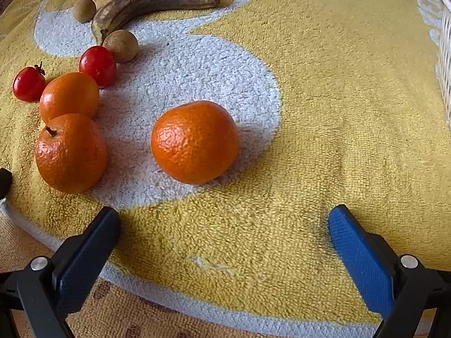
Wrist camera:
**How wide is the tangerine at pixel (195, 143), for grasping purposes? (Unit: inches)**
1.5

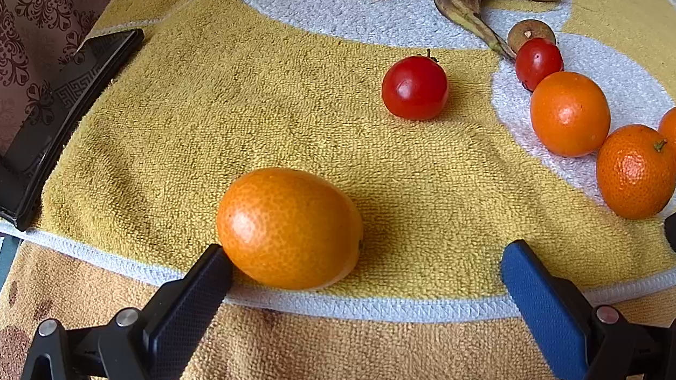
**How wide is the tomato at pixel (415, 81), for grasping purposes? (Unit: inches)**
1.1

